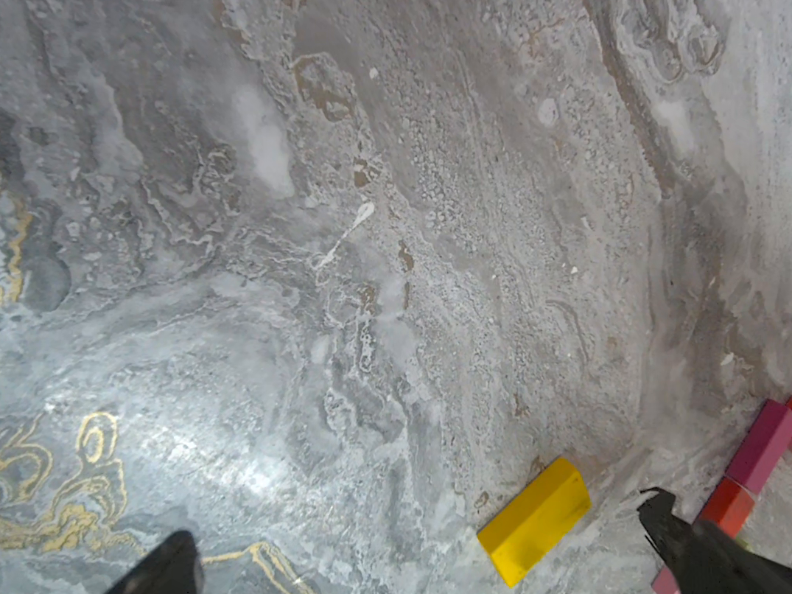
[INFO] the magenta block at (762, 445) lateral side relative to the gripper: right
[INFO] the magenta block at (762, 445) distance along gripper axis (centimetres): 19.3
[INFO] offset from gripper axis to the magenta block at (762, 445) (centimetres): right: 22.4; down: 17.4
